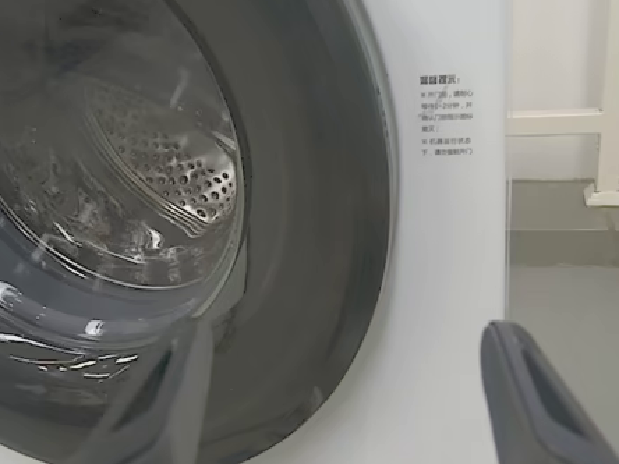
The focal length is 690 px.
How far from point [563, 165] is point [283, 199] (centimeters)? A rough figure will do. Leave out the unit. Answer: 108
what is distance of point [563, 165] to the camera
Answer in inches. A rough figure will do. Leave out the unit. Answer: 53
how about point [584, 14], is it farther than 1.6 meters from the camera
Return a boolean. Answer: False
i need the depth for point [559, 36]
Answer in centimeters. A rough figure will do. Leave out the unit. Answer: 125
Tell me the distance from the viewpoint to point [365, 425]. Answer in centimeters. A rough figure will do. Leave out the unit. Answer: 49
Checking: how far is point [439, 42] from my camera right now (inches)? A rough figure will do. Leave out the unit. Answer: 15
